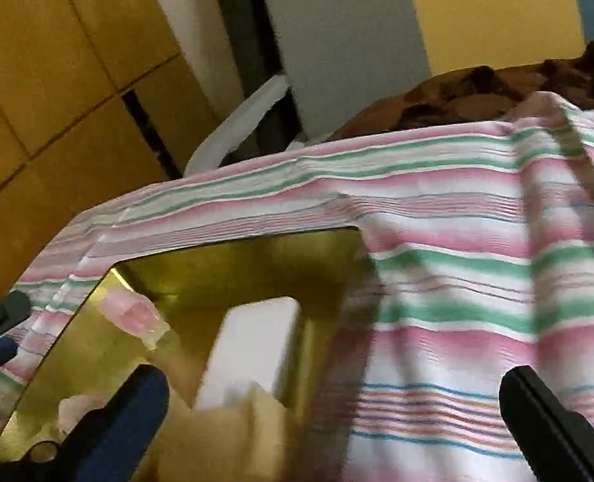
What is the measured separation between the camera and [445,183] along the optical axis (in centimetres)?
32.5

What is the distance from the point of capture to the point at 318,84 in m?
0.96

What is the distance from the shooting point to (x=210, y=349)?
294mm

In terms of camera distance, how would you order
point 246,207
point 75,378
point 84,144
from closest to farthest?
1. point 75,378
2. point 246,207
3. point 84,144

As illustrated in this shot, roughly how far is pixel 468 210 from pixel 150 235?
394 millimetres

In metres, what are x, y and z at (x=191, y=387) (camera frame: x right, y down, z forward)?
(-0.078, 0.106, 0.270)

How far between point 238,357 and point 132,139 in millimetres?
1076

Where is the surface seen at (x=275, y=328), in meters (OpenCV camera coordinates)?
(-0.015, 0.057, 0.255)

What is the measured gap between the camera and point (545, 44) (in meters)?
0.66

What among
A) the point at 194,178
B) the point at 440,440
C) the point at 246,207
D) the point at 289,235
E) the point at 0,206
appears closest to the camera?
the point at 440,440

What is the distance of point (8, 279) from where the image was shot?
0.75 meters

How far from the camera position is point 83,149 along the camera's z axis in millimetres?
972

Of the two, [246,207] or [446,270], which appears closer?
[446,270]

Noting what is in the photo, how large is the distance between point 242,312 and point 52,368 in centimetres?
19.5

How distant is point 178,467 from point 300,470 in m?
0.07

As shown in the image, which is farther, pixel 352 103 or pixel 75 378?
pixel 352 103

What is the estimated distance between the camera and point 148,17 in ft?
3.85

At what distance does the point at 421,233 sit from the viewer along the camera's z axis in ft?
0.93

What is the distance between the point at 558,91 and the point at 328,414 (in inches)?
27.54

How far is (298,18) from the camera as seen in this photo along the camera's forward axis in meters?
0.90

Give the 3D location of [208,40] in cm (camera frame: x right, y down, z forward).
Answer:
(-33.2, -72.4, 128.7)

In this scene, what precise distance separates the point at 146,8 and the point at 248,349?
1.37 metres

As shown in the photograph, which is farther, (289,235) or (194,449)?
(289,235)
